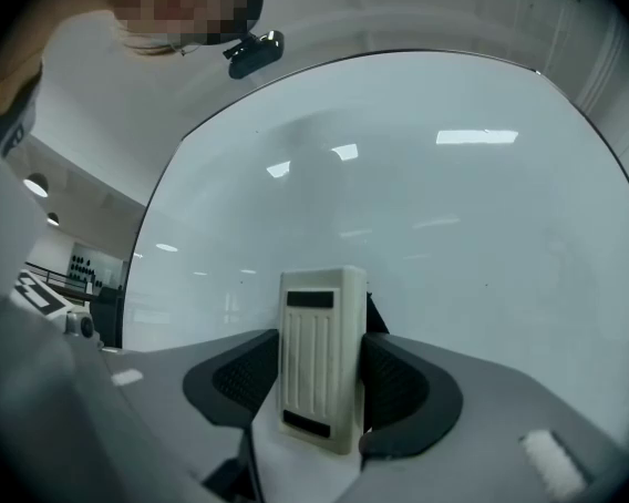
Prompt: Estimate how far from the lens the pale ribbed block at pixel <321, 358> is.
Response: 8 cm

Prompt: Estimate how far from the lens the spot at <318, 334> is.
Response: 9 cm

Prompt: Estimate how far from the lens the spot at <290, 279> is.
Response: 10 cm

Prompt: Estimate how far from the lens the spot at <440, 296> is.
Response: 11 cm

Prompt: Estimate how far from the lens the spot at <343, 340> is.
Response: 8 cm

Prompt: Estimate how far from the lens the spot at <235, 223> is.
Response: 21 cm

